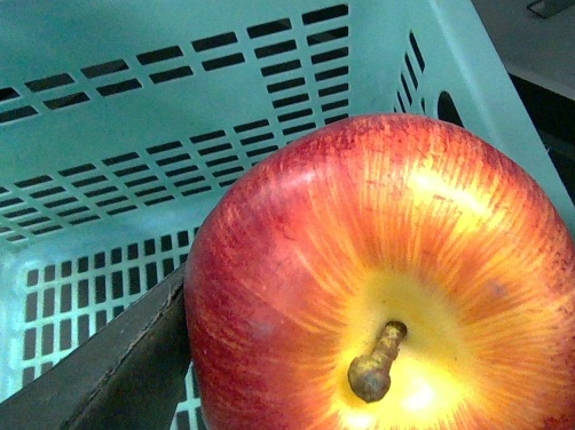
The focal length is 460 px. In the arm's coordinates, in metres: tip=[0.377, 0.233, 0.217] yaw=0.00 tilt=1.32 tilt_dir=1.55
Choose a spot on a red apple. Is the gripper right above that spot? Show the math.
Red apple: pixel (391, 287)
Spot straight below the gripper: (374, 279)
Offset right in the picture ≈ -0.002 m
Offset up in the picture ≈ -0.017 m
Picture right, in the arm's axes = (cos(yaw), sin(yaw)) = (cos(0.00), sin(0.00)) = (1.000, 0.000)
Picture up, in the arm's axes = (-sin(yaw), cos(yaw)) = (0.000, 1.000)
Move = offset right × picture right + offset up × picture up = -0.002 × (1.000, 0.000) + (-0.017) × (0.000, 1.000) = (-0.002, -0.017) m
New position = tip + move = (0.377, 0.233) + (-0.002, -0.017) = (0.375, 0.216) m
Distance to move = √((-0.002)² + (-0.017)²) = 0.017 m
Lined up (within 0.02 m)? 0.017 < 0.02, so yes
